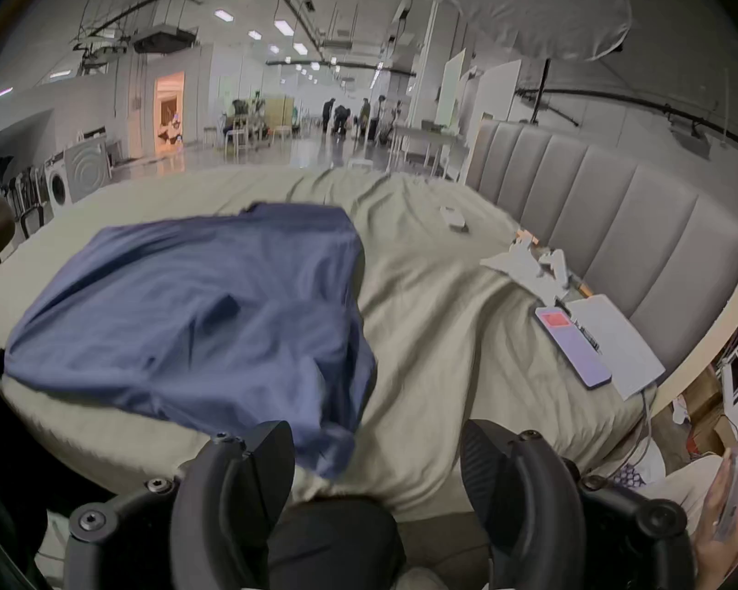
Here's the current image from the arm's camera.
how much further is pixel (211, 296) than pixel (170, 414) from the cam
Use inches. Roughly is fine.
5 inches
Tell me the distance from the viewpoint to pixel (177, 209). Use inches. Roughly is fine.
21 inches
Need the farther of pixel (178, 414) and pixel (149, 328) from the camera.
Pixel (149, 328)
farther from camera: pixel (363, 357) or pixel (208, 132)?
Pixel (208, 132)
need distance pixel (178, 414) to pixel (363, 357)
Use inches. Roughly is fine.
7 inches
Report the point-to-point distance between pixel (170, 414) and pixel (211, 296). Use inches. Roughly is fine.
7 inches
In the actual world, pixel (149, 328) is how far from pixel (208, 132), in inches? Roughly is fine.
273 inches
